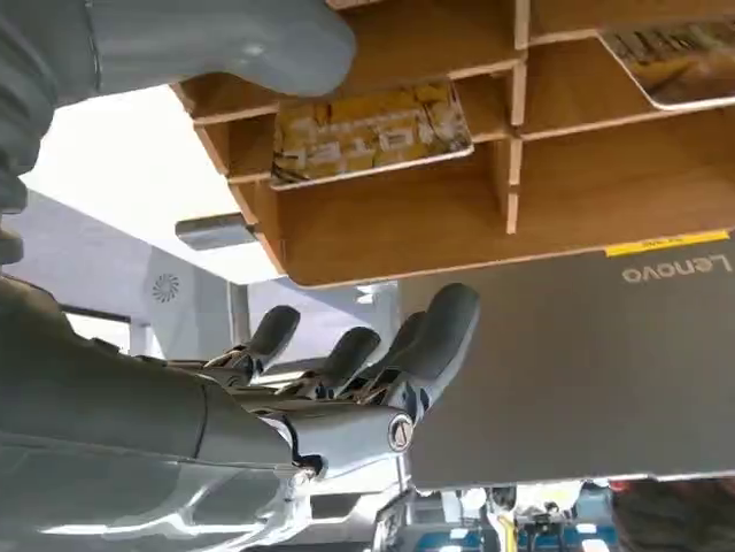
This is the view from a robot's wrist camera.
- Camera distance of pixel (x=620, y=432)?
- 27 centimeters, roughly.
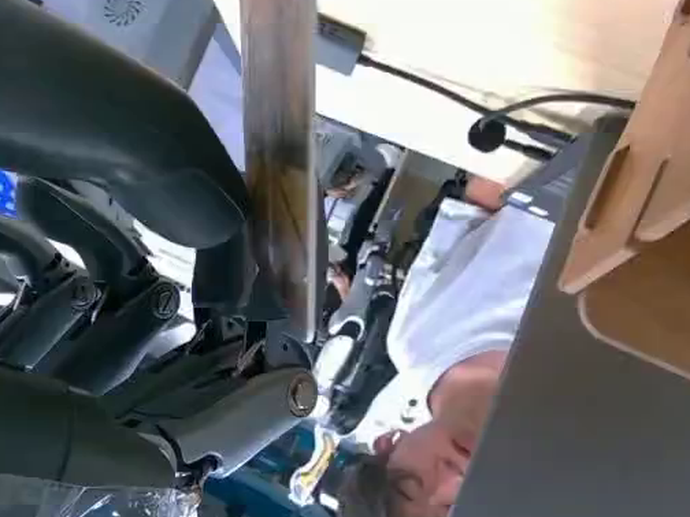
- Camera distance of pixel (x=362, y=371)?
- 204 centimeters, roughly.
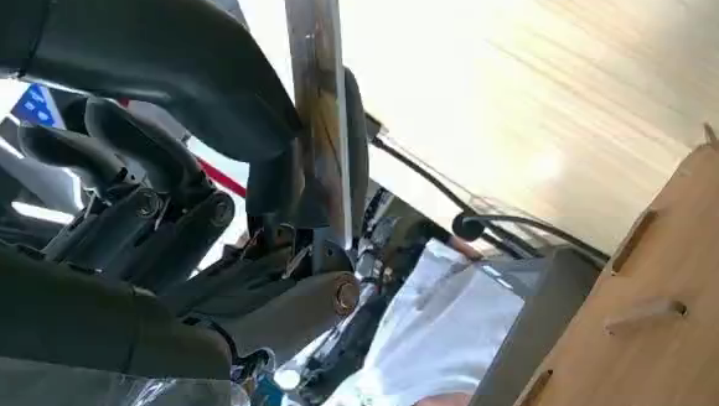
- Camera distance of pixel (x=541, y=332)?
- 34 centimeters, roughly.
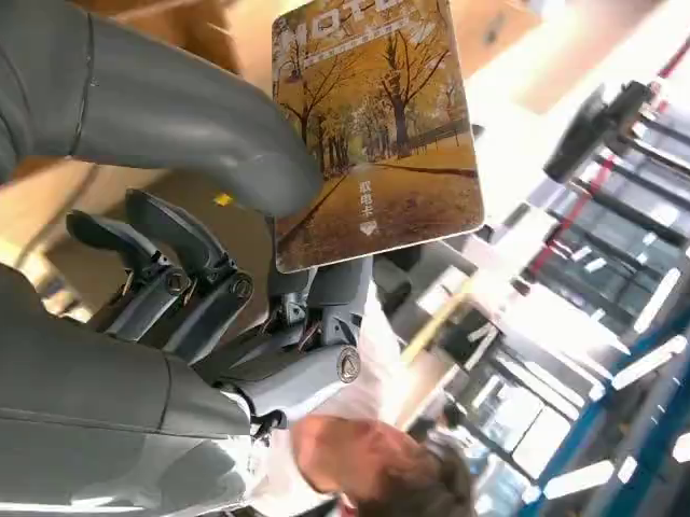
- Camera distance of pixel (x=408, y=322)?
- 290 centimeters, roughly.
